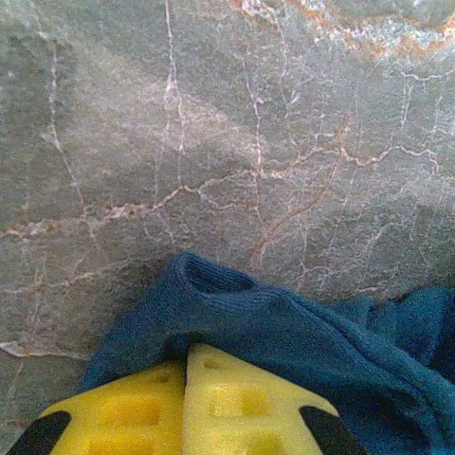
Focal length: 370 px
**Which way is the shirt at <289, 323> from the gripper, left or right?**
right

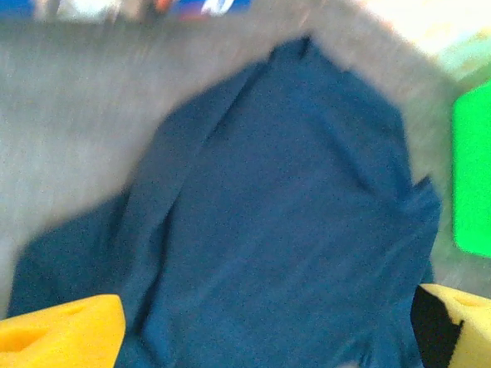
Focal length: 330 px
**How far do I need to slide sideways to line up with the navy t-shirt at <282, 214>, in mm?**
right by 20

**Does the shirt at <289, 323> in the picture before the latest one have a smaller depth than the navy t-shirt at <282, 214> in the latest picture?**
Yes

